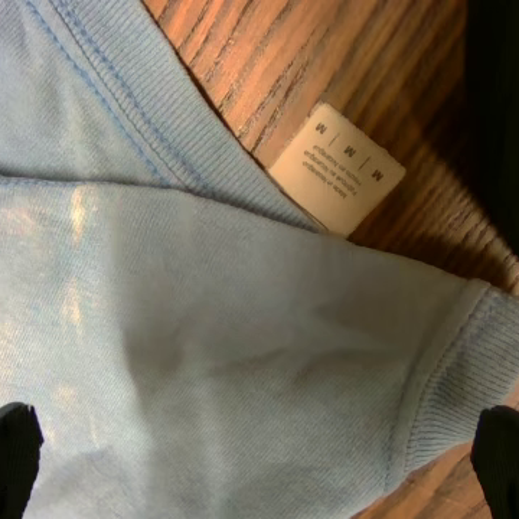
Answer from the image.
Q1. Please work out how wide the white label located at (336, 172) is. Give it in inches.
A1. 1.0 inches

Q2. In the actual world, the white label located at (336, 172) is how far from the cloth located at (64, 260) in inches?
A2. 3.1 inches

